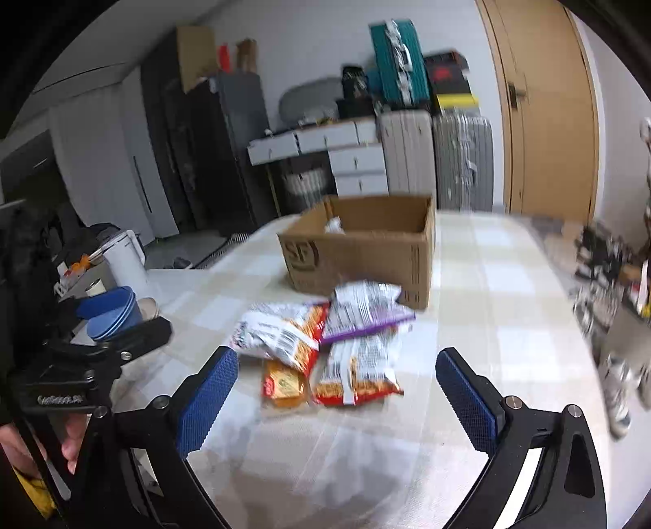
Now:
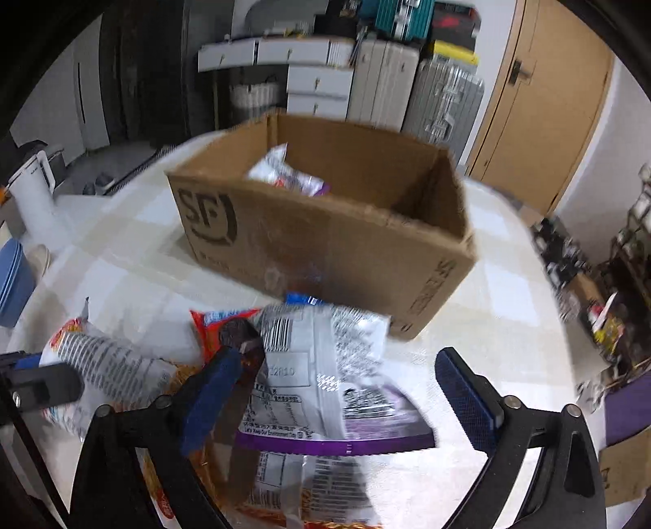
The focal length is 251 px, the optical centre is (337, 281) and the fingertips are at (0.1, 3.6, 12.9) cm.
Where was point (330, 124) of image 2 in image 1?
[363, 200]
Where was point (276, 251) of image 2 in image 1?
[340, 265]
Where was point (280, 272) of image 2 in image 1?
[343, 278]
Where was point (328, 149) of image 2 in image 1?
[365, 214]
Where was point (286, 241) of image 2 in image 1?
[344, 258]
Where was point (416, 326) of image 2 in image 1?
[423, 295]
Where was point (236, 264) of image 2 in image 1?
[318, 280]
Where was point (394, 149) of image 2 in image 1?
[403, 206]
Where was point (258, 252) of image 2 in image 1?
[331, 268]
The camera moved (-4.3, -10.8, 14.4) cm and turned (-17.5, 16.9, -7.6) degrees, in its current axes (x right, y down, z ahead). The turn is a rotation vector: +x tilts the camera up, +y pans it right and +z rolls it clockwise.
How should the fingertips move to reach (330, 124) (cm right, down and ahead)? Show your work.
In image 1: (363, 200)
Lens distortion: too large to triangulate
Estimated depth: about 23.9 cm
Right of the camera: about -0.7 cm
Down from the camera: about -17.5 cm
Offset = (right, down, depth) - fingertips = (-0.7, -17.5, 23.9) - (0.1, 3.6, 12.9) = (-0.8, -21.1, 11.0) cm
Would the fingertips close on that exact spot? no
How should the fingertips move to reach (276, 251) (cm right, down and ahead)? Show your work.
In image 1: (340, 265)
Lens distortion: small
With the camera's turn undone = (340, 265) rotated by (17.5, -16.9, 7.6) degrees = (269, 176)
Shift in y = 176 - 251 = -75 px
Pixels from centre = 176 - 281 = -105 px
Depth = (focal length * move down - pixels from centre * move ahead) / shift = (251 * (-10.8) - (-105) * 14.4) / (-75) = (-2710.8 - (-1512)) / (-75) = -1198.8 / (-75) = 16.0 cm
Right of the camera = (x - centre x) * depth / focal length = (276 - 337) * 16.0 / 251 = -3.9 cm
Down from the camera = (y - centre y) * depth / focal length = (251 - 281) * 16.0 / 251 = -1.9 cm
Offset = (right, down, depth) - fingertips = (-3.9, -1.9, 16.0) - (0.1, 3.6, 12.9) = (-4.0, -5.5, 3.1) cm
Would the fingertips close on that exact spot? no
